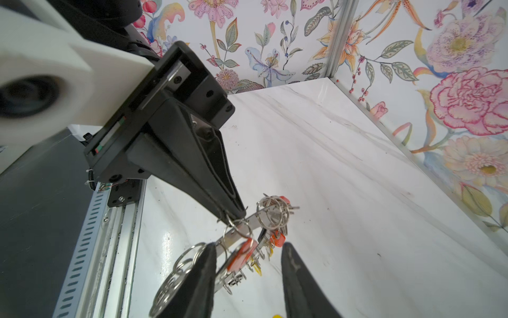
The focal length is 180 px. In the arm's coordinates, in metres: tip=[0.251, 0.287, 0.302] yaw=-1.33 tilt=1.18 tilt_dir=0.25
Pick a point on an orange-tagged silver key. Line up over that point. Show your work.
Orange-tagged silver key: at (241, 256)
Where the gripper would land: (246, 261)
Offset right in the image: about -0.003 m
Offset up in the image: about 0.003 m
Image right, in the arm's axes = (cos(yaw), sin(yaw)) = (cos(-1.33), sin(-1.33)) = (0.238, -0.971)
Image up, in the arm's axes = (-sin(yaw), cos(yaw)) = (0.971, 0.238)
Move = offset right * image right + offset up * image up = -0.003 * (0.238, -0.971) + 0.003 * (0.971, 0.238) = (0.002, 0.004) m
New position = tip + move = (0.251, 0.287) + (0.002, 0.004) = (0.253, 0.291) m
Distance to move = sqrt(0.002^2 + 0.004^2) = 0.004 m
Lined up already (within 0.02 m)? 0.004 < 0.02, so yes
